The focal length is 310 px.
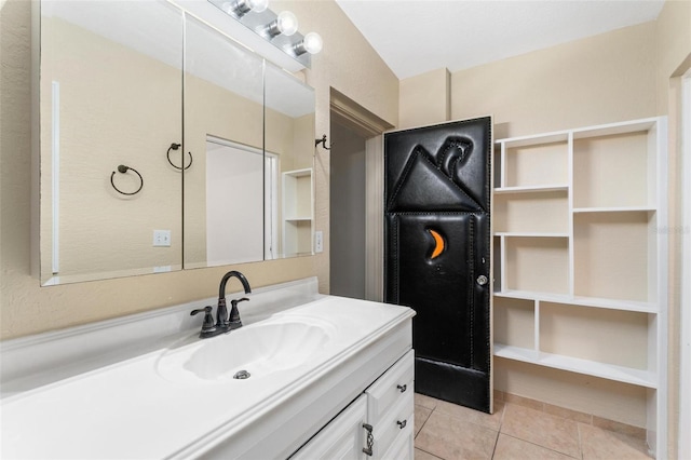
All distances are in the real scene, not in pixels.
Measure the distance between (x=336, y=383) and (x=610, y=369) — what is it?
1.94 m

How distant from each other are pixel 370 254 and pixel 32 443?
2093 mm

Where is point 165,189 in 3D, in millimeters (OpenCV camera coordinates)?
(-571, -129, 970)

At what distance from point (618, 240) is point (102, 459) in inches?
97.7

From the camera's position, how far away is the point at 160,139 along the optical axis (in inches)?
37.5

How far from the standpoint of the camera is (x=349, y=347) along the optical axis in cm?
85

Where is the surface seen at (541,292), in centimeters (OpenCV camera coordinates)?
(132, 42, 206)

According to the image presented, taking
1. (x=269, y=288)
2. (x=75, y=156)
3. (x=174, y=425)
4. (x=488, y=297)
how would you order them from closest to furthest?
(x=174, y=425) < (x=75, y=156) < (x=269, y=288) < (x=488, y=297)

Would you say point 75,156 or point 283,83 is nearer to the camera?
point 75,156

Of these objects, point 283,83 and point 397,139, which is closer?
point 283,83

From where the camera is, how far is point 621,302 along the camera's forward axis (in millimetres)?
1789

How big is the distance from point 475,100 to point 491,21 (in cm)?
57

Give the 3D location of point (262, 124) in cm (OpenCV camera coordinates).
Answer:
(-35, -45, 131)

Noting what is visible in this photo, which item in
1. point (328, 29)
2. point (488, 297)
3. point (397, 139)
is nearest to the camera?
point (328, 29)

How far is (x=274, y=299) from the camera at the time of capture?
133 cm

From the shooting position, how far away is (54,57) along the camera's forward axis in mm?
736

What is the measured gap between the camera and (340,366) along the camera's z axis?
0.80 m

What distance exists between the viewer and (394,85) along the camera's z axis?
7.98ft

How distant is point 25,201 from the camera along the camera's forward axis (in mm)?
724

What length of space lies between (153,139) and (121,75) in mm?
182

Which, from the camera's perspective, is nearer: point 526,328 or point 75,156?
point 75,156

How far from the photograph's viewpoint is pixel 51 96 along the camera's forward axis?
2.40 ft

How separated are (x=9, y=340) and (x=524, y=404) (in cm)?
262
